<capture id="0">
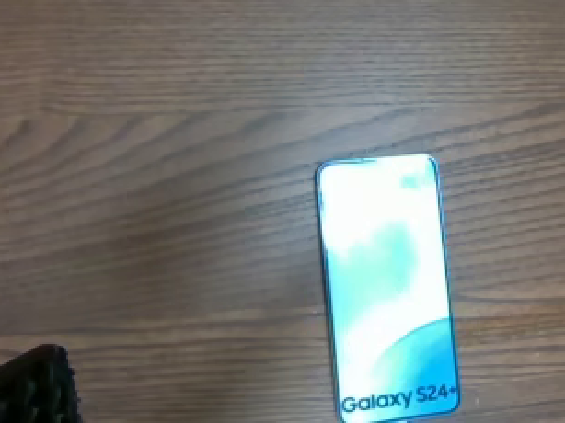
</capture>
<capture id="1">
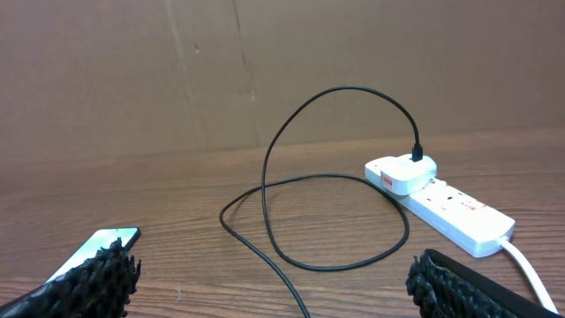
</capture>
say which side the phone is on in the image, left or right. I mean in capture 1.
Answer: Left.
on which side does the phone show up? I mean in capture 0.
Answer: Right.
